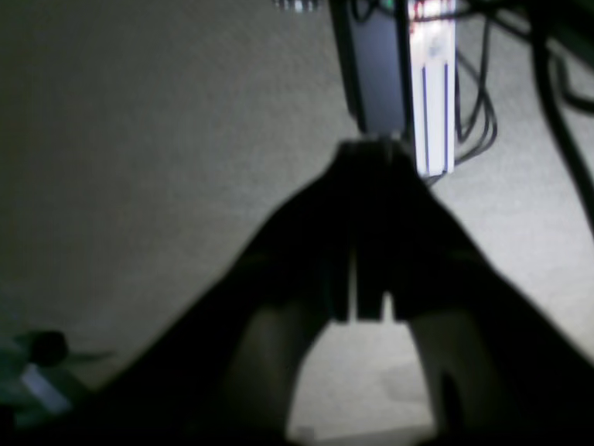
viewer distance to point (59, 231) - 869 millimetres
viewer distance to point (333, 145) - 679 millimetres
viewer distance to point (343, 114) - 638 millimetres
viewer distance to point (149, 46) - 594 millimetres
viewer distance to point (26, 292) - 1008 millimetres
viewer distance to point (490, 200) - 732 millimetres
